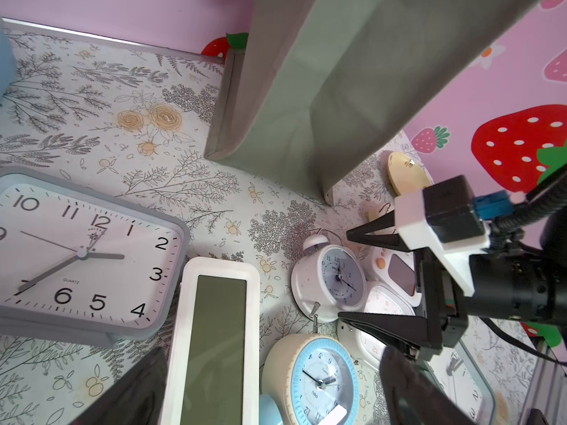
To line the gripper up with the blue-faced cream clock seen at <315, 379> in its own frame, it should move 1.5 inches to the right and 5.8 inches down.
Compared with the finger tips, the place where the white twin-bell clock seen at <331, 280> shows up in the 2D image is higher.
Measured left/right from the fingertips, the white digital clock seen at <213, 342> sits 2.0 inches to the left.
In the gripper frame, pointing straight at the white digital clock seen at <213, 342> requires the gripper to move down.
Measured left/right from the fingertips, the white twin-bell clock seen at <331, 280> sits 2.5 inches to the right.
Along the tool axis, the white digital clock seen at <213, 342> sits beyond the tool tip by 2.6 inches.
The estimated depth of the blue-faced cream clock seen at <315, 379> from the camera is 9.1 inches.
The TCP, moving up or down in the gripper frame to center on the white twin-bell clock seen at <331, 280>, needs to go 3.8 inches down.
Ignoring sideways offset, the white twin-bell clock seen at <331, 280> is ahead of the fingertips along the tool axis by 6.1 inches.
